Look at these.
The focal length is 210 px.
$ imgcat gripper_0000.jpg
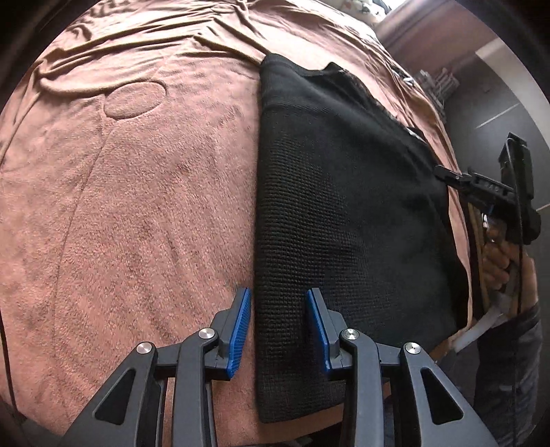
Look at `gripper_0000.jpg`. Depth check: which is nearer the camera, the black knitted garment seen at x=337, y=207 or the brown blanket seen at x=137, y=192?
The brown blanket.
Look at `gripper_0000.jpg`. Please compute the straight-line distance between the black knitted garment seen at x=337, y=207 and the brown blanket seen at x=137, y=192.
129 millimeters.
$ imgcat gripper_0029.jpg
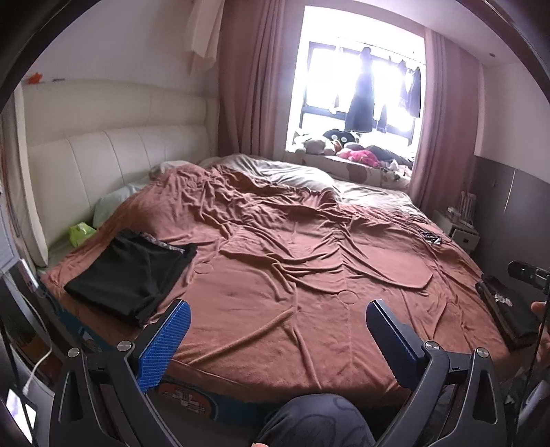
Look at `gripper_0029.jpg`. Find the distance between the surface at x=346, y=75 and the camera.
1727 millimeters.
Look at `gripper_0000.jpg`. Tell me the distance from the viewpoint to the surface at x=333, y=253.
130 millimeters.
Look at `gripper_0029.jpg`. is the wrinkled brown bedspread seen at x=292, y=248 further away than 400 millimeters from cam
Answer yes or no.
Yes.
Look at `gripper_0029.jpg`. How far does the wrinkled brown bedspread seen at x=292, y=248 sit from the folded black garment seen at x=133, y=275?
487 millimeters.
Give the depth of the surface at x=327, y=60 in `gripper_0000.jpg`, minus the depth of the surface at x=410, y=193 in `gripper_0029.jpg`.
-1338 millimeters.
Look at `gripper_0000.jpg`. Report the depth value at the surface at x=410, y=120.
343 millimeters.
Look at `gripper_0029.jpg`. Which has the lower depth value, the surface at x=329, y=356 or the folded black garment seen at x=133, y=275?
The surface at x=329, y=356.
